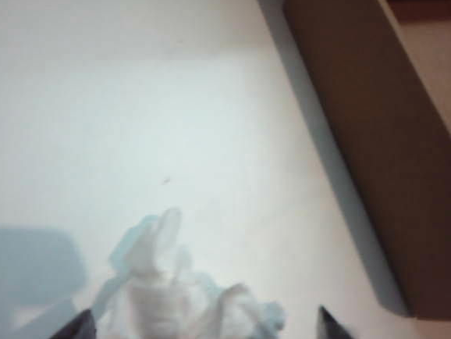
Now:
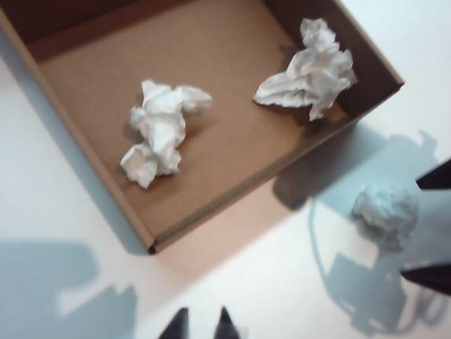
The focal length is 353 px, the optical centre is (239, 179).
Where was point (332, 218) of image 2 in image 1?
out of view
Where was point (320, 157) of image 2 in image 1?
out of view
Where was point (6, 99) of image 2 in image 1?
[259, 61]
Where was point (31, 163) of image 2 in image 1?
[277, 145]
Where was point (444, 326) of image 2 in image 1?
out of view
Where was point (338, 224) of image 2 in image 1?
out of view
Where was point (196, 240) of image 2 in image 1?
out of view
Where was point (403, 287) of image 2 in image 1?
out of view
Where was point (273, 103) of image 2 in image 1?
out of view
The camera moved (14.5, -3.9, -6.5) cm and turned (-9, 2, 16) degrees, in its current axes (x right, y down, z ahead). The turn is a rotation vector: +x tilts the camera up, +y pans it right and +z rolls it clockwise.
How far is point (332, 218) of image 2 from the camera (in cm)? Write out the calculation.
Match in image 1: out of view, so can't triangulate
Estimated depth ≈ 27.8 cm
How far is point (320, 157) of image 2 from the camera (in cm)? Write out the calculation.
Match in image 1: out of view, so can't triangulate
Estimated depth ≈ 28.9 cm
